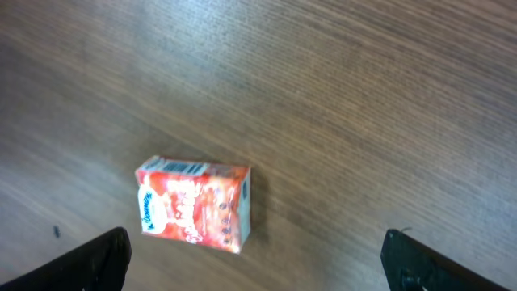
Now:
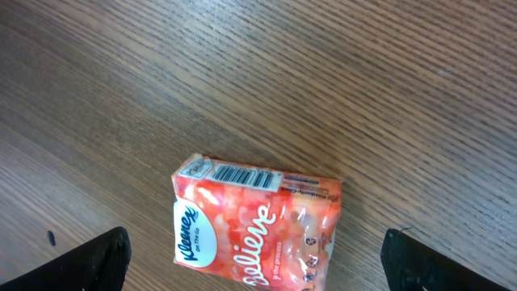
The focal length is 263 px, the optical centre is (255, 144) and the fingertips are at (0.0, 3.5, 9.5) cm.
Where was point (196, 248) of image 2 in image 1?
[153, 219]
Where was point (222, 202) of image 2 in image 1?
[166, 185]
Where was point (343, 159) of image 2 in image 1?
[251, 152]
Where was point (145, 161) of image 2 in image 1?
[122, 164]
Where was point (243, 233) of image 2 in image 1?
[180, 205]
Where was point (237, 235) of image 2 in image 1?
[177, 206]
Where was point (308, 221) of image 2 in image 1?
[219, 193]
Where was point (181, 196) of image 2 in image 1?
[141, 184]
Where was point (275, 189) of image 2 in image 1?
[200, 174]
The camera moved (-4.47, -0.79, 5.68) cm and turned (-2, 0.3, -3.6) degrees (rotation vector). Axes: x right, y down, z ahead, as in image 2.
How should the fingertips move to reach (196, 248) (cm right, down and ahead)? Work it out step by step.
In image 1: (153, 219)
Lens distortion: small
Corrected for the turn = (153, 219) rotated by (2, -0.3, 3.6) degrees = (148, 203)
Shift in x = 148 - 196 = -48 px
Pixels from centre = 148 - 255 = -107 px
Depth = (focal length · move right - pixels from centre · move ahead) / shift = (263 · (-4.47) - (-107) · 5.68) / (-48) = (-1175.61 - (-607.76)) / (-48) = -567.85 / (-48) = 11.8 cm
Right of the camera = (x - centre x) · depth / focal length = (196 - 255) · 11.8 / 263 = -2.6 cm
Down from the camera = (y - centre y) · depth / focal length = (248 - 144) · 11.8 / 263 = 4.7 cm
From the fingertips = (right, down, depth) - fingertips = (-2.6, 4.7, 11.8) - (0.0, 3.5, 9.5) = (-2.6, 1.2, 2.3) cm
If I closed now, would that point be between the fingertips? no
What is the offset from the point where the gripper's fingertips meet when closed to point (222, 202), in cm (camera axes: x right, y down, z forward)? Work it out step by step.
In image 1: (166, 185)
Lens distortion: small
Corrected for the turn = (166, 185) rotated by (2, -0.3, 3.6) degrees = (163, 170)
Shift in x = 163 - 222 = -59 px
Pixels from centre = 163 - 255 = -92 px
Depth = (focal length · move right - pixels from centre · move ahead) / shift = (263 · (-4.47) - (-92) · 5.68) / (-59) = (-1175.61 - (-522.56)) / (-59) = -653.05 / (-59) = 11.1 cm
Right of the camera = (x - centre x) · depth / focal length = (222 - 255) · 11.1 / 263 = -1.4 cm
Down from the camera = (y - centre y) · depth / focal length = (202 - 144) · 11.1 / 263 = 2.4 cm
From the fingertips = (right, down, depth) - fingertips = (-1.4, 2.4, 11.1) - (0.0, 3.5, 9.5) = (-1.4, -1.1, 1.6) cm
If I closed now, would that point be between the fingertips? no
